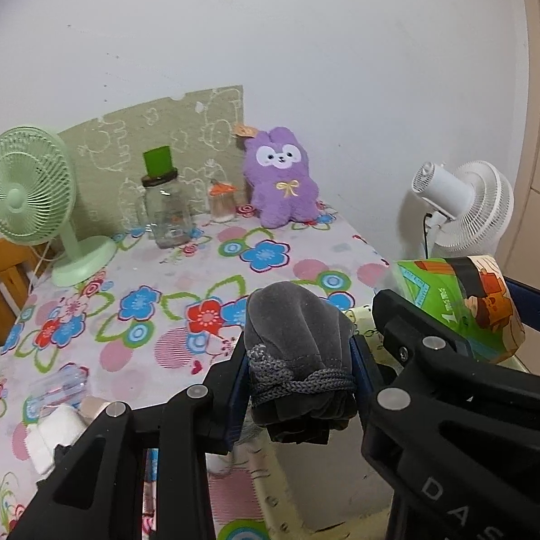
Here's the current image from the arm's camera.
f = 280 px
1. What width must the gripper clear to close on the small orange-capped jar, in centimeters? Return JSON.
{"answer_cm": 5.8}
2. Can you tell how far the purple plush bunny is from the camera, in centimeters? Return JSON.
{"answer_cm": 51.4}
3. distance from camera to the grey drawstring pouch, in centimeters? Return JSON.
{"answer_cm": 9.4}
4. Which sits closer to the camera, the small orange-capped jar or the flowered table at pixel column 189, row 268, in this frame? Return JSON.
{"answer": "flowered table"}
